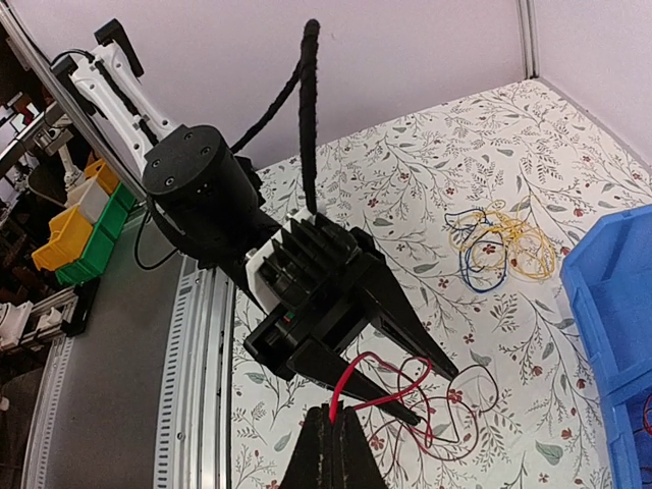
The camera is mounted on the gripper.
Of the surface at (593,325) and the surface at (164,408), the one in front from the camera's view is the surface at (593,325).
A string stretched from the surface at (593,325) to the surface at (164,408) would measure 21.8 inches.
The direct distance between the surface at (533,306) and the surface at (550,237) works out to 4.2 inches.
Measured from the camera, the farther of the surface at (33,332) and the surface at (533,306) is the surface at (33,332).
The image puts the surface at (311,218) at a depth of 5.2 inches.
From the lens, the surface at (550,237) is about 15.6 inches away.
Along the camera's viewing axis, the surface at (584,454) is 9.0 inches out.
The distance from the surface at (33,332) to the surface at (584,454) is 45.7 inches.
